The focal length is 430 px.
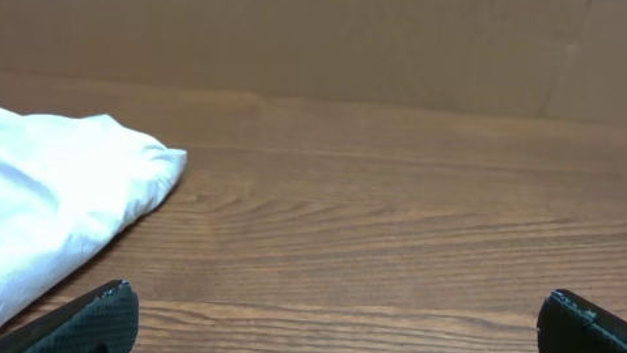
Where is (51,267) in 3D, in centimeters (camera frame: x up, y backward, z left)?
(-5.7, -28.2, 16.5)

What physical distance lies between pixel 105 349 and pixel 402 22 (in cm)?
53.7

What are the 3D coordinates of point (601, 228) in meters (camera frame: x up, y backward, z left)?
(-0.052, -0.403, -0.286)

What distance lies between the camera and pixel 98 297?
0.086 metres

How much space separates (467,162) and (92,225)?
386 millimetres

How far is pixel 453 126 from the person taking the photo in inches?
22.41

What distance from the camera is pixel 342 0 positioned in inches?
20.76

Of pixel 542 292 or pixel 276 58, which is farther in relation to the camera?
pixel 276 58

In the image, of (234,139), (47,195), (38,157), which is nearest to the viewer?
(47,195)

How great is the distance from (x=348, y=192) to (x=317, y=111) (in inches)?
7.16

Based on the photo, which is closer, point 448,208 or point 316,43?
point 448,208

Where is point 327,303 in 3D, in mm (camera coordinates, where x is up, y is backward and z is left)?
(-90, -307, -11)

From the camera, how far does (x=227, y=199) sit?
397 mm

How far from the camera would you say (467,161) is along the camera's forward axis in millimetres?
490

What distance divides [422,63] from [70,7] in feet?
1.508

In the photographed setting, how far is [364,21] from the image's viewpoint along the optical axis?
0.543 m

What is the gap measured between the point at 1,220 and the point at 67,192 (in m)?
0.041

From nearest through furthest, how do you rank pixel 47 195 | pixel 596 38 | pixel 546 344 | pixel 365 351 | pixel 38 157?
pixel 546 344, pixel 365 351, pixel 47 195, pixel 38 157, pixel 596 38

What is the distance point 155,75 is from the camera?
589 mm

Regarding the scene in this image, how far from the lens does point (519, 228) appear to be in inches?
15.51

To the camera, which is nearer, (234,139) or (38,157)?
(38,157)

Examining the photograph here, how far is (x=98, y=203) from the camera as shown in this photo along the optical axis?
0.320 m

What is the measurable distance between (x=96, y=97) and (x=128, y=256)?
304 mm
